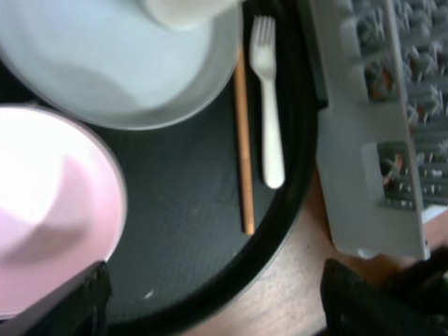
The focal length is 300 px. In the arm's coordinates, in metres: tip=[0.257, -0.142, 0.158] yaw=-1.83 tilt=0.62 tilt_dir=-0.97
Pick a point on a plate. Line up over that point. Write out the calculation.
Plate: pixel (129, 74)
Where the gripper would land: (129, 208)
Offset right in the picture ≈ -0.002 m
Offset up in the picture ≈ 0.109 m
Picture right, in the arm's axes = (cos(yaw), sin(yaw)) = (cos(-1.83), sin(-1.83)) = (-0.256, -0.967)
Picture up, in the arm's axes = (-sin(yaw), cos(yaw)) = (0.967, -0.256)
Move = offset right × picture right + offset up × picture up = -0.002 × (-0.256, -0.967) + 0.109 × (0.967, -0.256) = (0.106, -0.026) m
Goal = tip + move = (0.257, -0.142) + (0.106, -0.026) = (0.363, -0.168) m
Distance to move = √(0.106² + (-0.026)²) = 0.109 m
Lined up before moving (within 0.02 m)? 0.109 ≥ 0.02, so no
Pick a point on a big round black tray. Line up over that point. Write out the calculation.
Big round black tray: pixel (187, 260)
Where the gripper would land: (129, 208)
Offset right in the picture ≈ 0.050 m
Offset up in the picture ≈ -0.049 m
Picture right, in the arm's axes = (cos(yaw), sin(yaw)) = (cos(-1.83), sin(-1.83)) = (-0.256, -0.967)
Picture up, in the arm's axes = (-sin(yaw), cos(yaw)) = (0.967, -0.256)
Move = offset right × picture right + offset up × picture up = 0.050 × (-0.256, -0.967) + (-0.049) × (0.967, -0.256) = (-0.060, -0.036) m
Goal = tip + move = (0.257, -0.142) + (-0.060, -0.036) = (0.197, -0.178) m
Distance to move = √((-0.060)² + (-0.036)²) = 0.070 m
Lined up before moving (within 0.02 m)? 0.070 ≥ 0.02, so no
